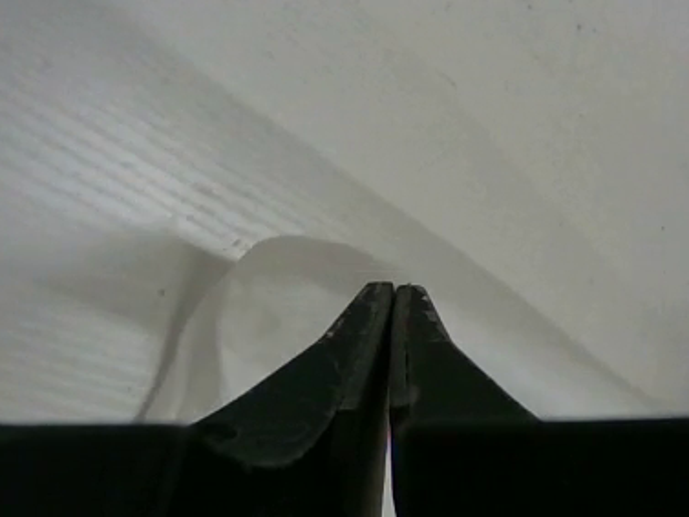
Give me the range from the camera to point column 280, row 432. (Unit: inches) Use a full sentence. The z-distance from the camera to point column 280, row 432 is 3.0 in.
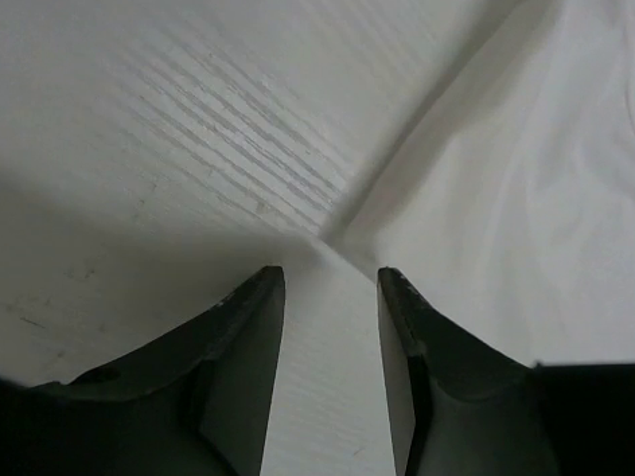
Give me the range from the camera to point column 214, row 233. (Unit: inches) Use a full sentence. The z-distance from the camera to point column 214, row 233 is 5.6 in.
